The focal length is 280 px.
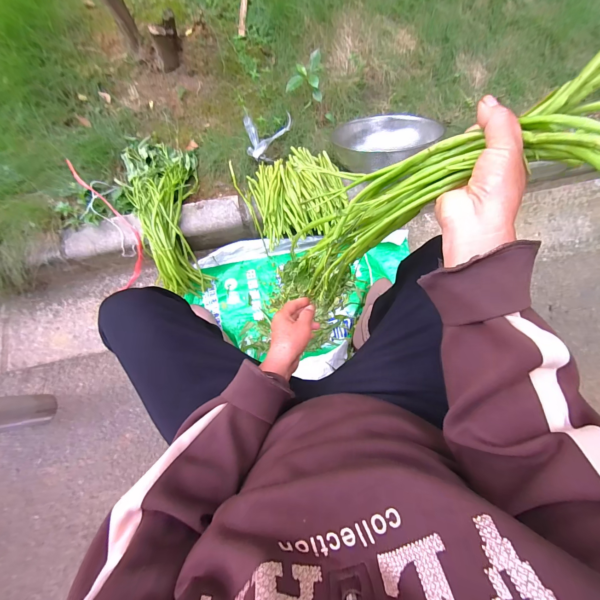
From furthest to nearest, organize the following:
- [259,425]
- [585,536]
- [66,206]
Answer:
[66,206] → [259,425] → [585,536]

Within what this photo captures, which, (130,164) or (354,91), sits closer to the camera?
(130,164)

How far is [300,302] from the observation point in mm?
479

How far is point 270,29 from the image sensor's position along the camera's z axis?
1077mm

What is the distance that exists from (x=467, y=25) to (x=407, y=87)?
386 millimetres

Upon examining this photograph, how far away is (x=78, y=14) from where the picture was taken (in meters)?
1.105

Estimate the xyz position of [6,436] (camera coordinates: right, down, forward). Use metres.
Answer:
(-0.829, 0.386, 0.802)

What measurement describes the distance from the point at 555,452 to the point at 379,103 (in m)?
1.140

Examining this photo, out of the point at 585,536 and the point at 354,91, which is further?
the point at 354,91

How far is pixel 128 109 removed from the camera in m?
1.001

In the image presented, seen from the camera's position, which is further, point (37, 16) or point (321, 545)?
point (37, 16)

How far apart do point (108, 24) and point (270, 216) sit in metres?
1.168

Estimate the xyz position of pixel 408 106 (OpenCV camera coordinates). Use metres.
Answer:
(0.381, -0.681, 0.999)

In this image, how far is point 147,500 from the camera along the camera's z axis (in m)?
0.252

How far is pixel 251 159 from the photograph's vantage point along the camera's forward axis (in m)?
0.892

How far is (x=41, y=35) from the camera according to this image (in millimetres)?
984

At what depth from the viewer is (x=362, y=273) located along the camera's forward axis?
0.903 metres

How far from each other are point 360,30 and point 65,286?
54.72 inches

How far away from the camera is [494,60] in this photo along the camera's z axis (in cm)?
105.4

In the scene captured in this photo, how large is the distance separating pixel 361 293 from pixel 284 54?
93.0 cm

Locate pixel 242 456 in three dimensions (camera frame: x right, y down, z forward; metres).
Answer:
(-0.063, 0.171, 0.309)

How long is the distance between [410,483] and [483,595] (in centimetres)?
5.7

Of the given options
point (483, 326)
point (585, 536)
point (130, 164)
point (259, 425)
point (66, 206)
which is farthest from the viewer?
point (130, 164)
